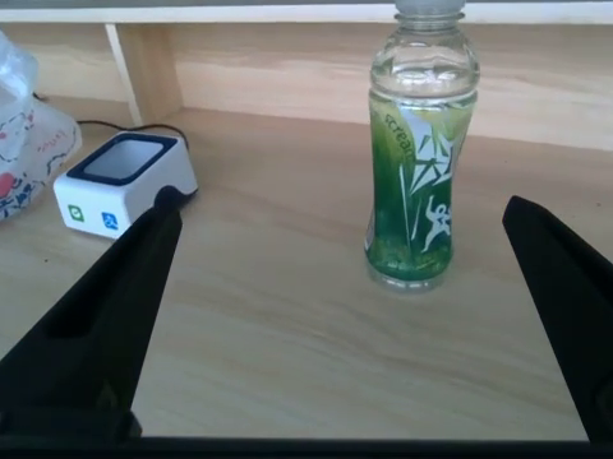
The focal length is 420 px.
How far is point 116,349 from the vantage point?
82mm

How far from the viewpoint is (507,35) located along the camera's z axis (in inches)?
19.10

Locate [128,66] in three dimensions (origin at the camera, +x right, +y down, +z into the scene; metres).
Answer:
(-0.267, -0.245, 0.636)

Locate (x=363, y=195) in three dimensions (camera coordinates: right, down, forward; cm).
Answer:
(6.4, -3.7, 46.5)

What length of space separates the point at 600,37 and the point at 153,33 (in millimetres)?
612

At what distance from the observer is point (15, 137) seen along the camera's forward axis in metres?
0.47

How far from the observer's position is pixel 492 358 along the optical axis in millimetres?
287

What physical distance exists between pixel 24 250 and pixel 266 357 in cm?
29.2

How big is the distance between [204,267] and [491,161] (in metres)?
0.36

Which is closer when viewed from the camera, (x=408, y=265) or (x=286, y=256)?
(x=408, y=265)

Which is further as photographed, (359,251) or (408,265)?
(359,251)

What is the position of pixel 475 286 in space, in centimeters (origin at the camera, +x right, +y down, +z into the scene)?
(14.0, 4.7, 34.2)

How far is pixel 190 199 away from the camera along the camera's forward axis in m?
0.49

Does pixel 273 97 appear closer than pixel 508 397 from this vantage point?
No

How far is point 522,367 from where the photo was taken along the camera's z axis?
0.918ft

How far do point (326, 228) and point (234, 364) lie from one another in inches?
6.67

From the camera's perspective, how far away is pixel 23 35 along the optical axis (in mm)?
800

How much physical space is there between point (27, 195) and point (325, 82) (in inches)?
16.26

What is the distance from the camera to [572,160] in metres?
0.50

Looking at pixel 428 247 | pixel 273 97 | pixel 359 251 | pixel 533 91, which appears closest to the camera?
pixel 428 247

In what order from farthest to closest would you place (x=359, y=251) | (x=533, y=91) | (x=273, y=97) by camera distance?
(x=273, y=97), (x=533, y=91), (x=359, y=251)

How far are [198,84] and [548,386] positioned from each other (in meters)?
0.67

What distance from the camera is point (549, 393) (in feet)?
0.87
